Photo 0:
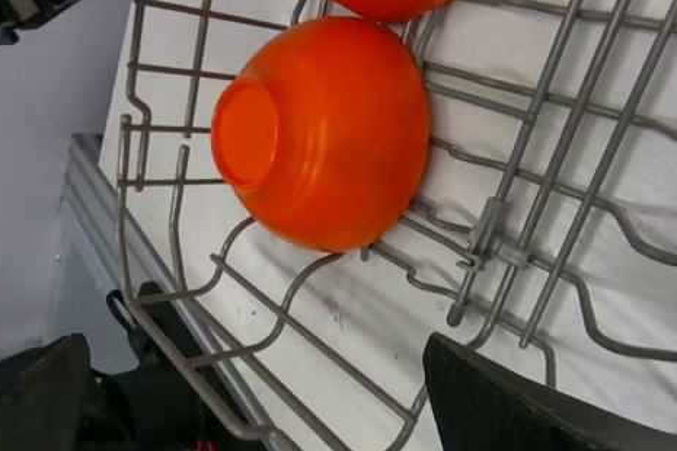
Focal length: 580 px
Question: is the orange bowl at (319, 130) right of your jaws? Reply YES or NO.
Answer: YES

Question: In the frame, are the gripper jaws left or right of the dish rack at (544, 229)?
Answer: Left

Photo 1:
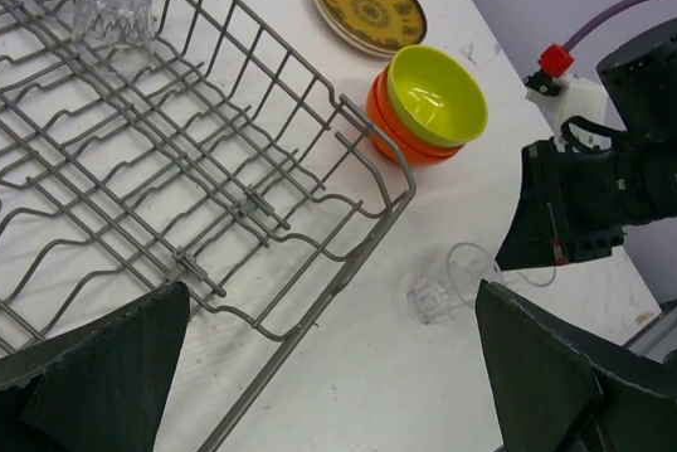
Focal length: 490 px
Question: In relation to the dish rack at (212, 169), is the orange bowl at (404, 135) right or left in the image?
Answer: Right

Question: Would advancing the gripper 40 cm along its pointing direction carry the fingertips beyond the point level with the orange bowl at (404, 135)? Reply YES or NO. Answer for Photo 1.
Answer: YES

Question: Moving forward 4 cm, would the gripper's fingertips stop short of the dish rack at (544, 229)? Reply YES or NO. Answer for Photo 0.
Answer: YES

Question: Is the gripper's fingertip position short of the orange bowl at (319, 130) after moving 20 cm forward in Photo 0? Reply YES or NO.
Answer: NO

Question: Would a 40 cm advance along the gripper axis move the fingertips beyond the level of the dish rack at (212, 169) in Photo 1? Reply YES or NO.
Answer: YES

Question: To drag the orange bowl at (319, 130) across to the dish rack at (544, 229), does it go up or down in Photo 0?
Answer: Down

